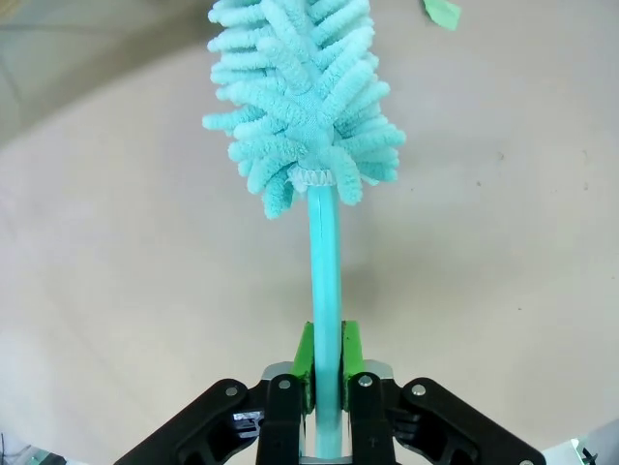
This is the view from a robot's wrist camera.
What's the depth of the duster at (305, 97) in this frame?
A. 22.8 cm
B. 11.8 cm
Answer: B
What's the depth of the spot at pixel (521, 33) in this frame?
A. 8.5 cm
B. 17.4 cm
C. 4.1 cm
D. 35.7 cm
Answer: B
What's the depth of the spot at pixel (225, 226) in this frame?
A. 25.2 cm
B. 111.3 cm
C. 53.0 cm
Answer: A
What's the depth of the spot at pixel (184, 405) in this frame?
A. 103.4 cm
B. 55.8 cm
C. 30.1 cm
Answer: C
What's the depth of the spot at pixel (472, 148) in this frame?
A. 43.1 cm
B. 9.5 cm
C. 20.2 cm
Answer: C
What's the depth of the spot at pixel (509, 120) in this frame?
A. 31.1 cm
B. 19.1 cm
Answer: B
